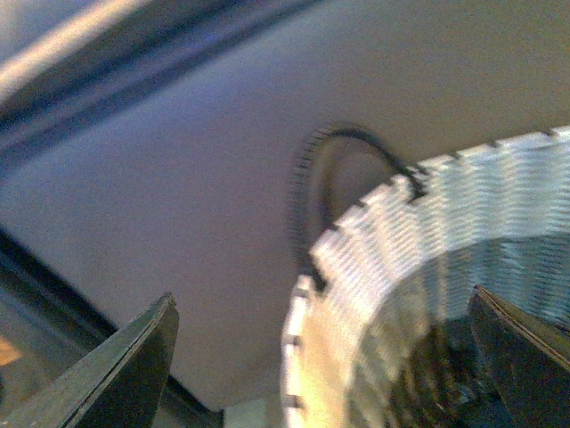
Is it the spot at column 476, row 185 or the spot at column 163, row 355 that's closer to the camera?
The spot at column 163, row 355
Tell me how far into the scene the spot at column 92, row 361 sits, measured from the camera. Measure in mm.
73mm
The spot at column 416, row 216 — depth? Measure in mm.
344mm
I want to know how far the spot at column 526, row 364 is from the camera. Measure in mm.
79mm
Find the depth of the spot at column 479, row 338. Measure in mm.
95mm
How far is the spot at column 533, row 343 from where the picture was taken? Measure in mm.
76mm
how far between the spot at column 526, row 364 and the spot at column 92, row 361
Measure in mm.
94mm
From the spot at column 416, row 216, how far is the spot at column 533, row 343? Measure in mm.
279mm
